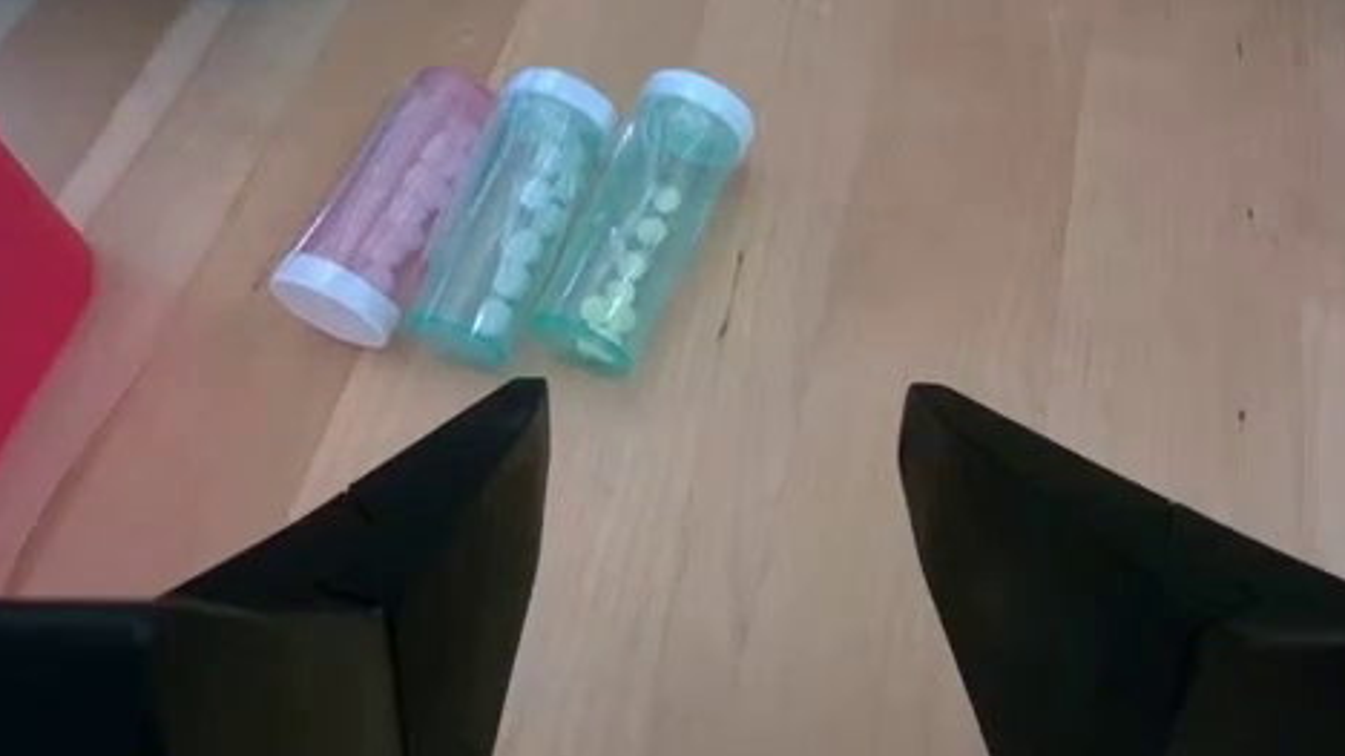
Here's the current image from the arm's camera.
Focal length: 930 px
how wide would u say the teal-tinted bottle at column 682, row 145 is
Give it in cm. about 2.5 cm
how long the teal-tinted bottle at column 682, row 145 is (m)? about 0.066 m
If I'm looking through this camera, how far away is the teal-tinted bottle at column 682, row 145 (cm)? about 20.0 cm
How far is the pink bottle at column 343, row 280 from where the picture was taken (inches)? about 7.4 in
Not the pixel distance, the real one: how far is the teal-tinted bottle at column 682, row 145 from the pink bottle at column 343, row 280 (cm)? about 7.6 cm
